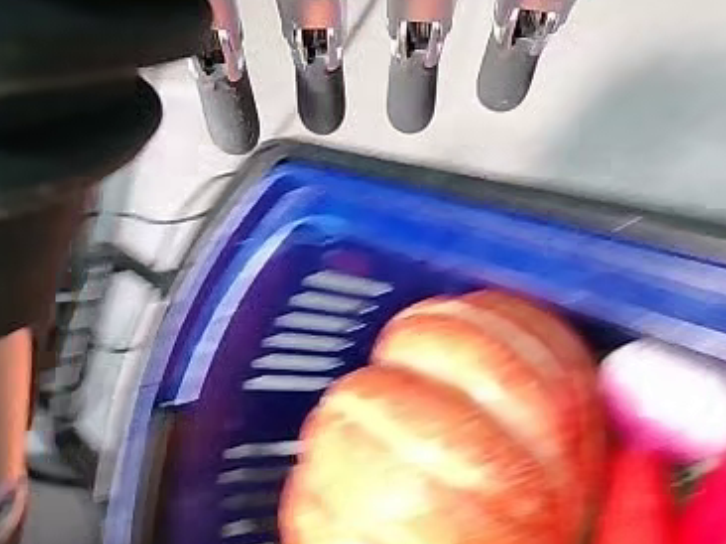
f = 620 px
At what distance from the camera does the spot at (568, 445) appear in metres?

0.325 m

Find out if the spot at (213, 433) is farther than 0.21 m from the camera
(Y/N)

Y

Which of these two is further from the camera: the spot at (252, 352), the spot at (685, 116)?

The spot at (685, 116)

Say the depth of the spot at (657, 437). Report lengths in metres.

0.328 m

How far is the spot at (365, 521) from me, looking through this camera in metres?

0.303 m

